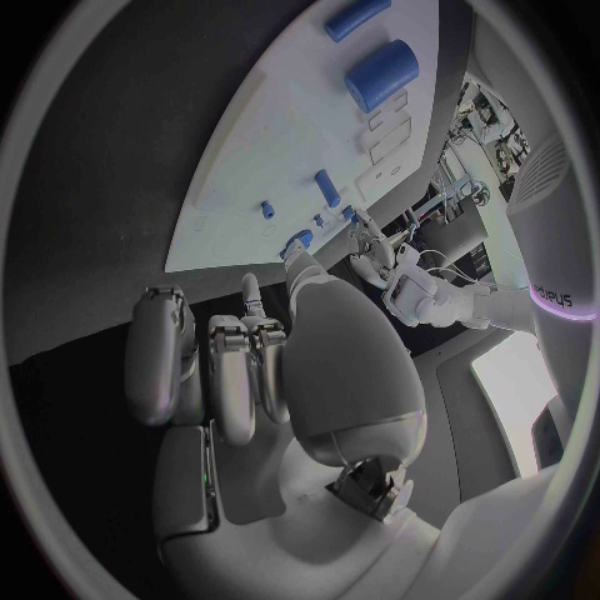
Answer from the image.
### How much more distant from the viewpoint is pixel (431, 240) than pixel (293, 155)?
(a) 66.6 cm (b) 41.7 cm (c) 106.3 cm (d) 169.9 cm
c

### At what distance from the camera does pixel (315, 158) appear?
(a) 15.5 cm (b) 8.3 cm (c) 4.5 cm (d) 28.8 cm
a

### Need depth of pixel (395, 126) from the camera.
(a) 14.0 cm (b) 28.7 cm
a

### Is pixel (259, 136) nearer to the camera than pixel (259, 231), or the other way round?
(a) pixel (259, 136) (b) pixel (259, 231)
a

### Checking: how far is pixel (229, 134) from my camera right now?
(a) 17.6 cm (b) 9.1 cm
b

